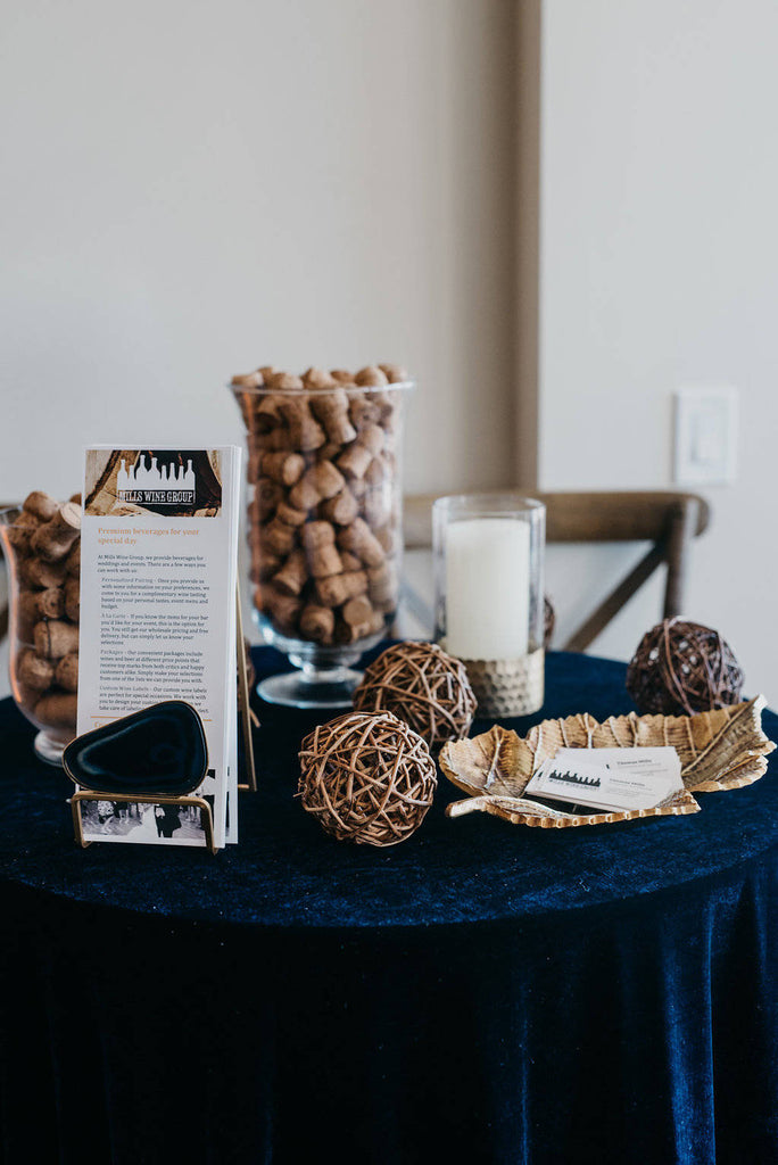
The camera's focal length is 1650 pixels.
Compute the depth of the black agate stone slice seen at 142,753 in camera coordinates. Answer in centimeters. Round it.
93 cm
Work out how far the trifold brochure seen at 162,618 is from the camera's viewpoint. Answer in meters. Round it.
0.96 m
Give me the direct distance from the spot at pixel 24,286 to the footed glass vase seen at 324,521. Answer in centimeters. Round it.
53 cm
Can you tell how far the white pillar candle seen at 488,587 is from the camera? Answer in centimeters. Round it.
116 cm
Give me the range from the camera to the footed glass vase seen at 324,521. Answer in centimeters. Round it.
116 cm
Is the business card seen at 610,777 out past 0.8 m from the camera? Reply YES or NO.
YES
